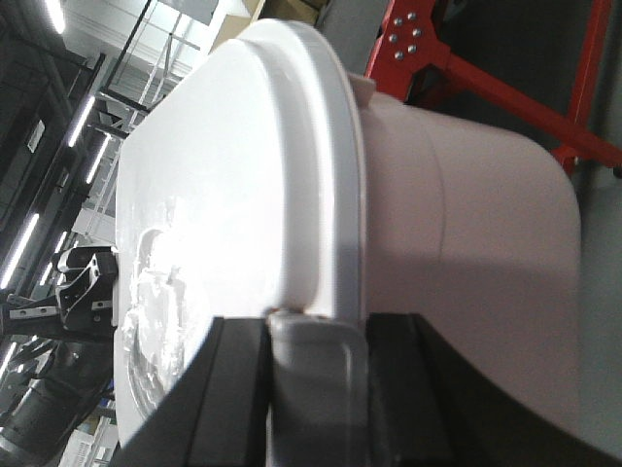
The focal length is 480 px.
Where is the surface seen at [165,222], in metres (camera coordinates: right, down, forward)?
(-0.062, 0.002, 0.206)

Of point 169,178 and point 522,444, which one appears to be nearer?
point 522,444

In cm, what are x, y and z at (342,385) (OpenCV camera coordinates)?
(0.7, 3.5, 10.1)

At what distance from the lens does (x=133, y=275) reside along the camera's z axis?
23.5 cm

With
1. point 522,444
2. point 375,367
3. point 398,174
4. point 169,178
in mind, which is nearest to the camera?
point 522,444

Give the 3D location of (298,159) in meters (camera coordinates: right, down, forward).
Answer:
(-0.003, -0.014, 0.119)

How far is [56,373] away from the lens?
45.0cm

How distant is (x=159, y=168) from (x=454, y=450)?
180 mm

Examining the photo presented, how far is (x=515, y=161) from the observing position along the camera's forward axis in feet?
0.538

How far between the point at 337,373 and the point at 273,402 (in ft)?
0.049

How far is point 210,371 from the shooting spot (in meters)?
0.095

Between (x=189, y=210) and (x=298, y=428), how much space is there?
0.326ft

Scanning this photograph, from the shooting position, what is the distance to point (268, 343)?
105 mm

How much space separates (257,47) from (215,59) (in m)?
0.030

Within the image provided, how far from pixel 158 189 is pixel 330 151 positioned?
4.72 inches

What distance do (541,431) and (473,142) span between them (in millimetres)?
104

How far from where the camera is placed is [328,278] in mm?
109

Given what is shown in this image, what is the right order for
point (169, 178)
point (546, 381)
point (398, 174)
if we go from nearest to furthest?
point (398, 174) < point (546, 381) < point (169, 178)

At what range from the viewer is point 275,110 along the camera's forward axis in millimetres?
125

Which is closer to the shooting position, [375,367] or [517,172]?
[375,367]

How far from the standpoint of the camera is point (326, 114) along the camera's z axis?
0.128 m

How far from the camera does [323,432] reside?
10.1 centimetres

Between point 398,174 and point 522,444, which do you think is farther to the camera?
point 398,174
